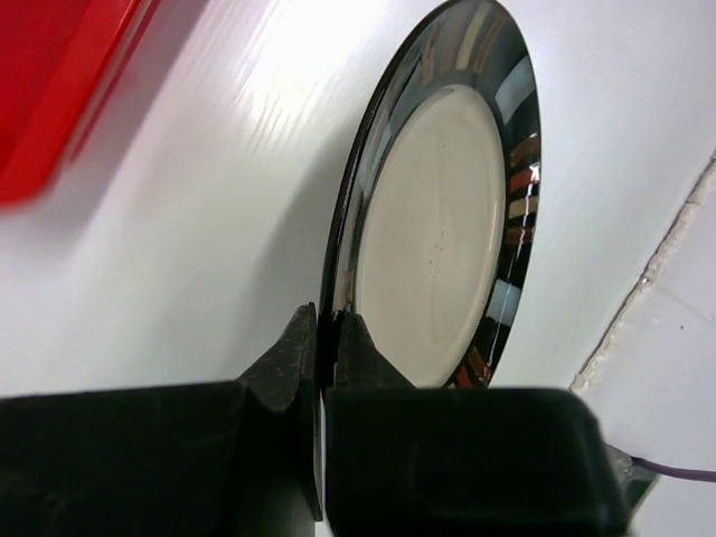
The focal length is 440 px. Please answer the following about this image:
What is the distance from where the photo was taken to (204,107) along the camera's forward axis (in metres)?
0.242

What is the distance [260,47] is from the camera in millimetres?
242

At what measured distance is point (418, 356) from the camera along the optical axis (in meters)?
0.193

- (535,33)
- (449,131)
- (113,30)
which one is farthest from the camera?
(535,33)

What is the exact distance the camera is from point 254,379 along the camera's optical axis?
0.088m

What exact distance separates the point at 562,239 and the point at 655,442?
20.7cm

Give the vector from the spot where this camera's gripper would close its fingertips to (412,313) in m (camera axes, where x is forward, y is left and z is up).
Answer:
(0.031, -0.027, 0.000)

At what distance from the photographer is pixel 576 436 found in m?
0.033

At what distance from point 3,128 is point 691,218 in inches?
17.24

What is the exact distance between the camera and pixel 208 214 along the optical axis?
25.3 centimetres

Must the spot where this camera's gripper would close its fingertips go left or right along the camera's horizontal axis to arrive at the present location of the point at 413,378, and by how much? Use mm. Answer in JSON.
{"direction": "right", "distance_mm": 30}

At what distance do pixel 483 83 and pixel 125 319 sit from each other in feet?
0.745

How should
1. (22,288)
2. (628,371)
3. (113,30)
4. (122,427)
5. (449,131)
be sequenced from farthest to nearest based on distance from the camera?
1. (628,371)
2. (22,288)
3. (113,30)
4. (449,131)
5. (122,427)

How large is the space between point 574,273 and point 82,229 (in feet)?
1.040

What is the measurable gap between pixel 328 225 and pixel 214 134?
0.270ft

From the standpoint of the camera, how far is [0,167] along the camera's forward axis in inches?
7.13

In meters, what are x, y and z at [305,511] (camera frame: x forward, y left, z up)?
(0.073, 0.009, -0.041)

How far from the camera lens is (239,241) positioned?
0.259m

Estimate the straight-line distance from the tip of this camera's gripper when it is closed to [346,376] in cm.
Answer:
6.0

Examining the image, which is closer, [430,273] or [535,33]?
[430,273]

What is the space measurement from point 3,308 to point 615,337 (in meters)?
0.404

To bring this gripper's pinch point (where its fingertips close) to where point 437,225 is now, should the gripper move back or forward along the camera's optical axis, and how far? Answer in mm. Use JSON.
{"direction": "forward", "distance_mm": 22}

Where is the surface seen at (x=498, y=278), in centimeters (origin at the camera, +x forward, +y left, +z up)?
(21.9, -6.8, -0.4)

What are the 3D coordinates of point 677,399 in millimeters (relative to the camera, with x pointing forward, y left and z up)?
(362, -263, -109)

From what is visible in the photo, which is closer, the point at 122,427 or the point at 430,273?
the point at 122,427

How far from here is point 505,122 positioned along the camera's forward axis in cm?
18.0

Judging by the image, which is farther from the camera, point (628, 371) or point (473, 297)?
point (628, 371)
